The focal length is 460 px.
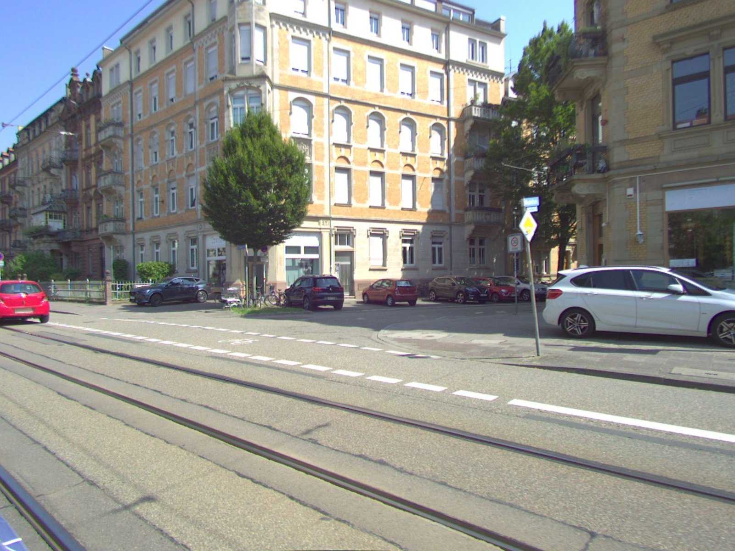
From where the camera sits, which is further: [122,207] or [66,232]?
[66,232]

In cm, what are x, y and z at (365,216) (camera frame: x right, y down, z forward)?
(-14, -377, 3026)

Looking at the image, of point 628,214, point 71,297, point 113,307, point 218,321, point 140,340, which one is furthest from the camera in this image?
point 71,297

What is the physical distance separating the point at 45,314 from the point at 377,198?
21021mm

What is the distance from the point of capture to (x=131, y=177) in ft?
115

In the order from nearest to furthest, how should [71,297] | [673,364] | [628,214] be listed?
1. [673,364]
2. [628,214]
3. [71,297]

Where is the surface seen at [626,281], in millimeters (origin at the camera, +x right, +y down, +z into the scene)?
(5405, 121, 9954)

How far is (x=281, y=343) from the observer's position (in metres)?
10.5

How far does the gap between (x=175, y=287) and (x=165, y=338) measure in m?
13.9

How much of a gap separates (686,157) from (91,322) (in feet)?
65.5

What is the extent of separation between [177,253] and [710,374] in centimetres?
3051

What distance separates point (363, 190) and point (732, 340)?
23171 mm

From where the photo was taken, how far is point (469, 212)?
3402 centimetres

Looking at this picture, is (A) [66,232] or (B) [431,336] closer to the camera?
(B) [431,336]

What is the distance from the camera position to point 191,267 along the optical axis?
1204 inches

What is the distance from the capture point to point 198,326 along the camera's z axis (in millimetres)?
14462

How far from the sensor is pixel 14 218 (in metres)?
51.4

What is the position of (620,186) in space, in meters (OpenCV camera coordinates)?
(7.78, -2.68, 14.68)

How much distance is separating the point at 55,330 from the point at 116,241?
1043 inches

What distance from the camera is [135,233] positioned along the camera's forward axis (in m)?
34.8

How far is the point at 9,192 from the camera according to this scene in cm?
5712

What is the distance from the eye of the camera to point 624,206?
1460cm

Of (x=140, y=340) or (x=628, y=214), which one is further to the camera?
(x=628, y=214)
